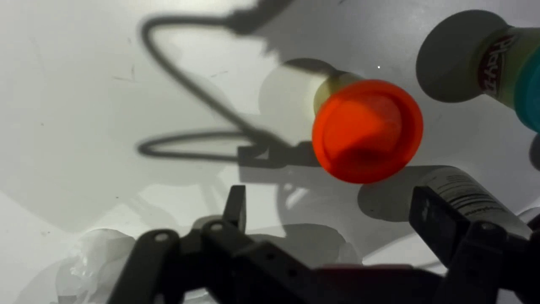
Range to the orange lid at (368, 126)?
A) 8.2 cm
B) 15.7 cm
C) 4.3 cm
B
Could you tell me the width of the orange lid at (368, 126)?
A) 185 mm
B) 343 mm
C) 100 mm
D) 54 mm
D
